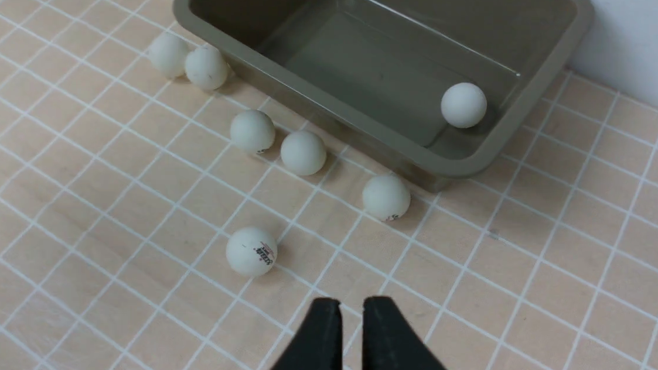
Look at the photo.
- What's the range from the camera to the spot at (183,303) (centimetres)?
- Around 42.4 cm.
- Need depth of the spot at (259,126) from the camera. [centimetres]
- Around 46.5 cm.
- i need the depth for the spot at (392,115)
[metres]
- Around 0.506 m.
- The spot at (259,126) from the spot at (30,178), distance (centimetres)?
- Around 21.5 cm.
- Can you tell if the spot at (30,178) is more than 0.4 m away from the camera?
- Yes.
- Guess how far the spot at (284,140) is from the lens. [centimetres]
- Around 46.4 cm.
